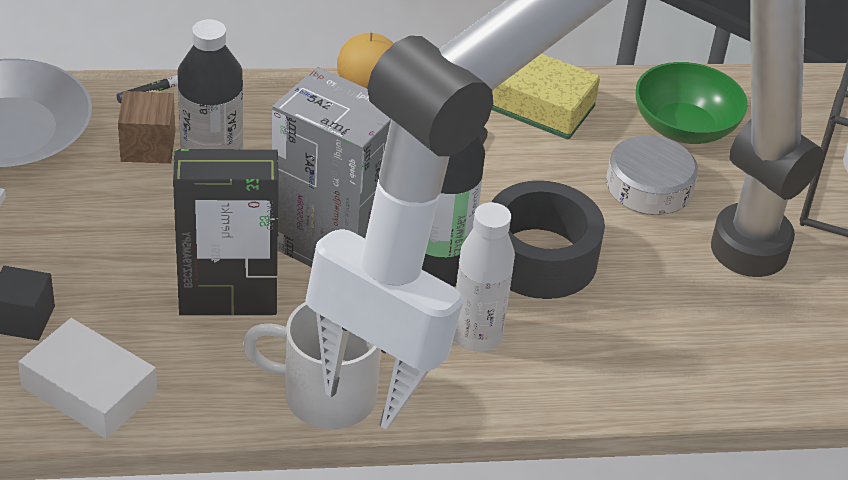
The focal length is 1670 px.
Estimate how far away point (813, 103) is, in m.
1.738
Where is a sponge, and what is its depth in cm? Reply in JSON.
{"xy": [548, 95], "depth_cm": 165.3}
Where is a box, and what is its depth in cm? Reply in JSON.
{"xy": [325, 161], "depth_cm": 141.4}
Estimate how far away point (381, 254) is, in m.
1.125
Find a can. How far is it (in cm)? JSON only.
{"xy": [651, 175], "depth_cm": 158.2}
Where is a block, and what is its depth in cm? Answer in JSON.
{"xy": [88, 377], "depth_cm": 135.4}
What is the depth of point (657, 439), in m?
1.401
